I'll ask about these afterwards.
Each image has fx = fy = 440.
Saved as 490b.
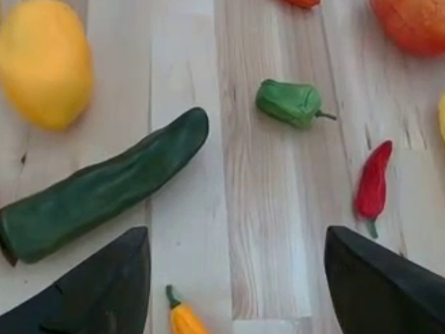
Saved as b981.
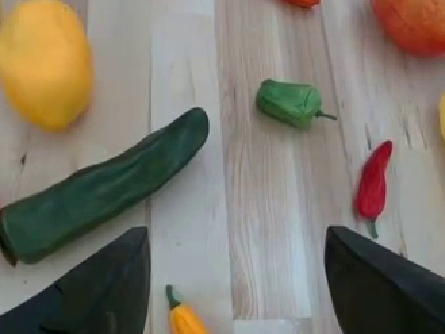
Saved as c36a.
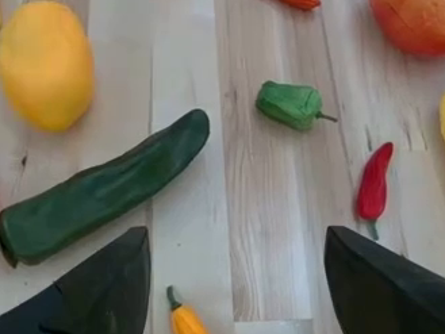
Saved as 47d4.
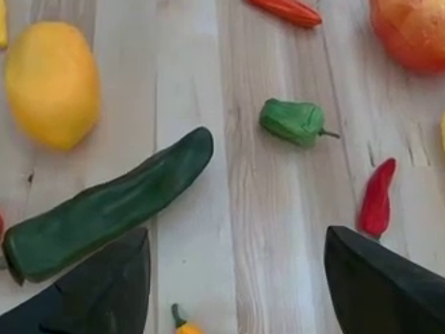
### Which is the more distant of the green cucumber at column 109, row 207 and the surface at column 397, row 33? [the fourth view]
The surface at column 397, row 33

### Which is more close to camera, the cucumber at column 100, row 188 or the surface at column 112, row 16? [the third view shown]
The cucumber at column 100, row 188

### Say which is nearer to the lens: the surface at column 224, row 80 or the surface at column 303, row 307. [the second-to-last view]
The surface at column 303, row 307

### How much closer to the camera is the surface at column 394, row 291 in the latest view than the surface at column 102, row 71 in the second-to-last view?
20.9 cm

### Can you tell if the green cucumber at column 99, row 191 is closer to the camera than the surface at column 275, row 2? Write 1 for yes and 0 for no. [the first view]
1

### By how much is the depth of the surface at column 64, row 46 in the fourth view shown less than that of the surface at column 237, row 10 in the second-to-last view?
7.1 cm

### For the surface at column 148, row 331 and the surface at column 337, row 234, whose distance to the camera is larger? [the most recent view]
The surface at column 148, row 331

